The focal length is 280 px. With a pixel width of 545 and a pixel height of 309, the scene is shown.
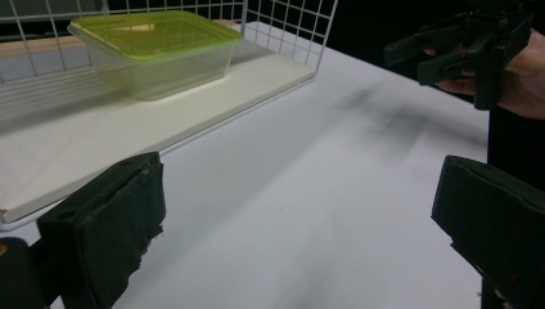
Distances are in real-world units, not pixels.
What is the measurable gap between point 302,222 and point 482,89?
28.5cm

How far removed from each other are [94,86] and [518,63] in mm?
437

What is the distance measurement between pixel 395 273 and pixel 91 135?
247mm

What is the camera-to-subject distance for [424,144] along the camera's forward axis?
33.8 centimetres

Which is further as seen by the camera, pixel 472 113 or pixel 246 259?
pixel 472 113

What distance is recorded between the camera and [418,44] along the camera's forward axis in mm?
339

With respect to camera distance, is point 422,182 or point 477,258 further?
point 422,182

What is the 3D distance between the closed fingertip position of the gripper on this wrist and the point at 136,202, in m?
0.062

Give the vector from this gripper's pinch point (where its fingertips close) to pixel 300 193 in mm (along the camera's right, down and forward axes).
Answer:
(13, 26, 118)

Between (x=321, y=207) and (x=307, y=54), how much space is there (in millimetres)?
368

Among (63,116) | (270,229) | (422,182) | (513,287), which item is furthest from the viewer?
(422,182)

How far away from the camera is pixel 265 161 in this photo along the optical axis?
25.6 cm

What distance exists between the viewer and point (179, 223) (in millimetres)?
187

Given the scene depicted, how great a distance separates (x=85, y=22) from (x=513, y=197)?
13.58 inches

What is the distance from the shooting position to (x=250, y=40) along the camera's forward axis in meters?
0.531

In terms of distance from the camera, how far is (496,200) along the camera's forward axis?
0.072 m

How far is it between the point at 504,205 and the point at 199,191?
0.604ft

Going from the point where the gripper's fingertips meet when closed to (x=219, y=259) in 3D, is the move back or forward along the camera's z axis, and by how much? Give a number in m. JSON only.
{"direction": "forward", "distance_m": 0.059}

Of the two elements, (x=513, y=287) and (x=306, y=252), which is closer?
(x=513, y=287)

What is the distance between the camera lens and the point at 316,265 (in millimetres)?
180

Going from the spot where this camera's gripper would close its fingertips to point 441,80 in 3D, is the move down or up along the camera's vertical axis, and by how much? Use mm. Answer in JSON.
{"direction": "up", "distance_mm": 80}

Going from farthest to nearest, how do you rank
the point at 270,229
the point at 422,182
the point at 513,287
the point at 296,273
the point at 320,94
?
1. the point at 320,94
2. the point at 422,182
3. the point at 270,229
4. the point at 296,273
5. the point at 513,287

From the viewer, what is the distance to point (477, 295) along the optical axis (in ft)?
0.607

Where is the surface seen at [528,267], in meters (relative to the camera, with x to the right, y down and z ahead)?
(0.059, 0.026, 0.064)

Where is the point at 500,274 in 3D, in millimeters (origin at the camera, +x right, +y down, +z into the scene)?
(58, 31, 70)

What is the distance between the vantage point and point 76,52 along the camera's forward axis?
1.081ft

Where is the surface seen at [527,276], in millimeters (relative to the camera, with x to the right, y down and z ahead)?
(59, 28, 64)
